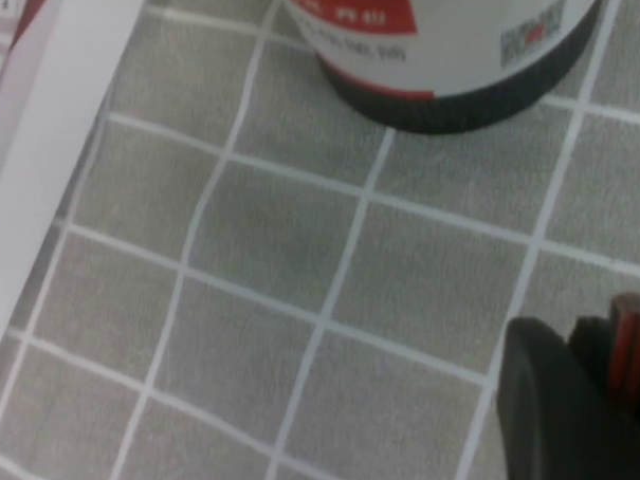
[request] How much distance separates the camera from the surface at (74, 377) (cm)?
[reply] around 20.9 cm
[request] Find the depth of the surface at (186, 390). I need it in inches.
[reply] around 7.8 in
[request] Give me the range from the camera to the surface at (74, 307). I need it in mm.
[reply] around 214 mm
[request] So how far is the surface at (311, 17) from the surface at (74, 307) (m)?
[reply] around 0.129 m
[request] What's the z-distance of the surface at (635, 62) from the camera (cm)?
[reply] around 17.8 cm
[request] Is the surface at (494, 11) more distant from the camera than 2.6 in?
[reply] yes
